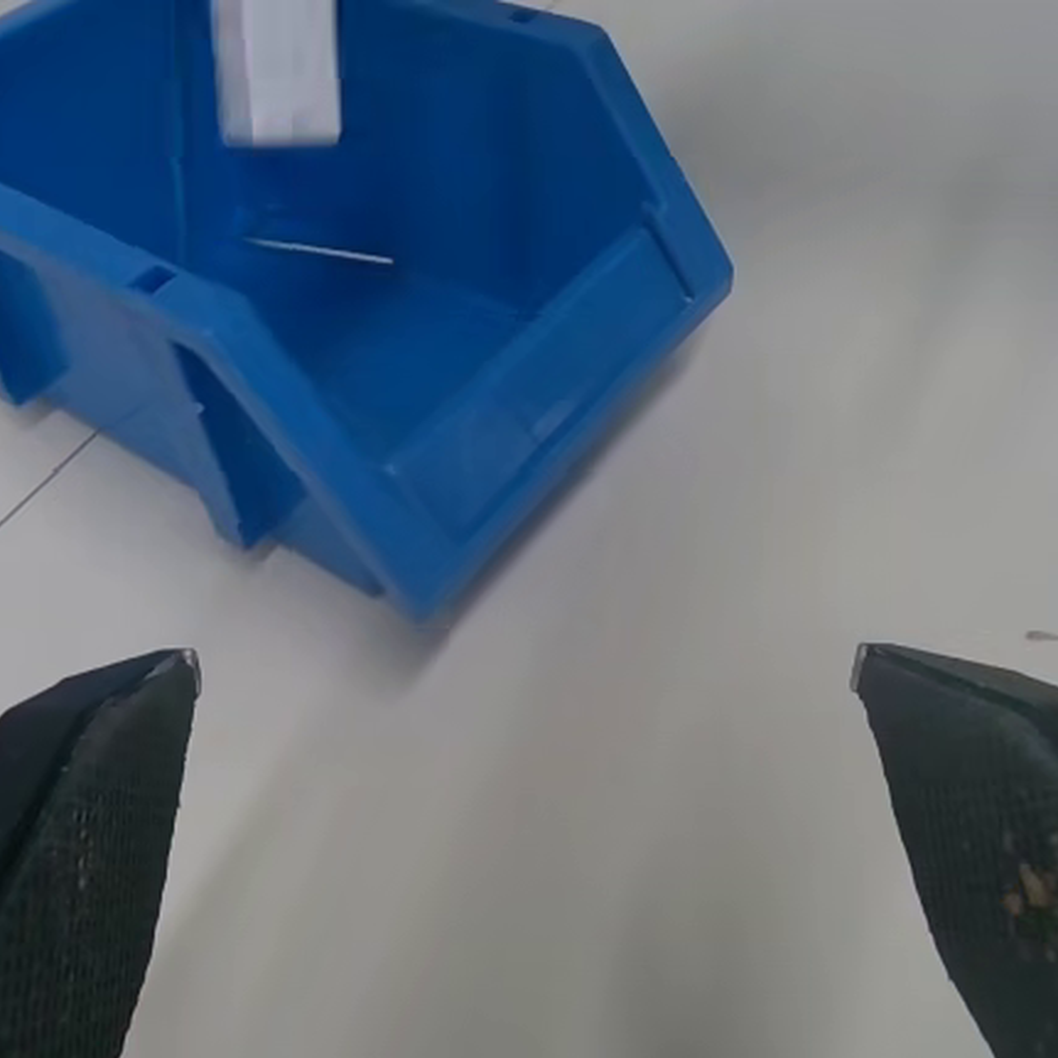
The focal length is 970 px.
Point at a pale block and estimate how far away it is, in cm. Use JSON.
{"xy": [271, 67], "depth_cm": 17.7}
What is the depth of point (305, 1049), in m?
0.168
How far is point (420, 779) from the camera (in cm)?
19.7
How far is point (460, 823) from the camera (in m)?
0.190
